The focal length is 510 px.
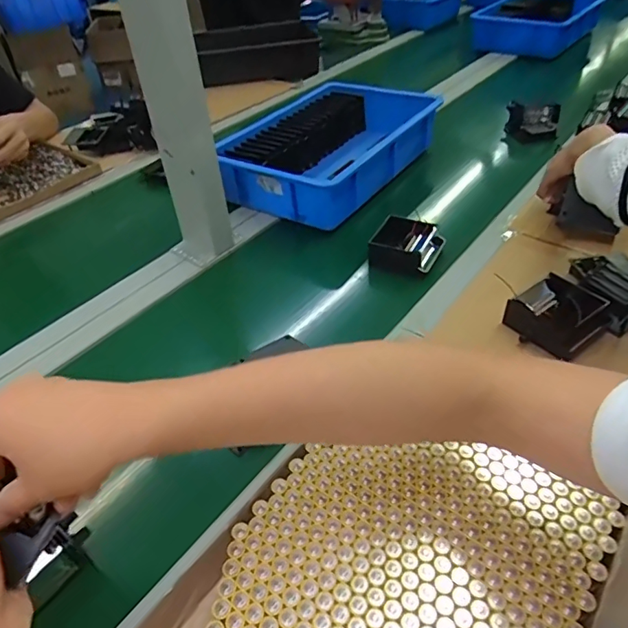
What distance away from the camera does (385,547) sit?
0.39m

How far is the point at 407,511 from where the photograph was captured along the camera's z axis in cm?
41.1

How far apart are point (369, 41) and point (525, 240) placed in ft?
3.87

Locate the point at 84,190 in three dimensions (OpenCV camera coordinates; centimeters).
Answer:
(-45.3, -24.3, 99.6)

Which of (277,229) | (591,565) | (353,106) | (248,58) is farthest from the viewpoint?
(248,58)

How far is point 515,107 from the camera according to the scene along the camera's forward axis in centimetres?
107.8

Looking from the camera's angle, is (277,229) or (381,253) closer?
(381,253)

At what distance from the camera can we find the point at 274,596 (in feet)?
1.21

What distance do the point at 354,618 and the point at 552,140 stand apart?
93.4 centimetres

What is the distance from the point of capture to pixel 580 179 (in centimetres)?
58.6

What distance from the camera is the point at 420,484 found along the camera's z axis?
0.43m

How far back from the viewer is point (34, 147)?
44.32 inches

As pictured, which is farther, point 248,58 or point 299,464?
point 248,58

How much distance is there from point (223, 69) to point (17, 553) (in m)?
1.42

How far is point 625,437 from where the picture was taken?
0.27 m

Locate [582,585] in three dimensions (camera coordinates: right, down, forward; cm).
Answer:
(19.4, 19.6, 36.4)

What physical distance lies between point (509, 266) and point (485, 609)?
50.2cm

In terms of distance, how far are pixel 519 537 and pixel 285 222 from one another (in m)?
0.60

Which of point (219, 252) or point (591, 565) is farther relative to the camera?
point (219, 252)

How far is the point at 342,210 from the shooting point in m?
0.80

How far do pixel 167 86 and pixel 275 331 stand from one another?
1.364ft

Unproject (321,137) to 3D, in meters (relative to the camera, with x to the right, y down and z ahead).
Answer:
(0.014, -0.352, 1.010)

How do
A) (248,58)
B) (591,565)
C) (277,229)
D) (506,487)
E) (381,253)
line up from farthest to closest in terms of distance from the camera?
(248,58)
(277,229)
(381,253)
(506,487)
(591,565)
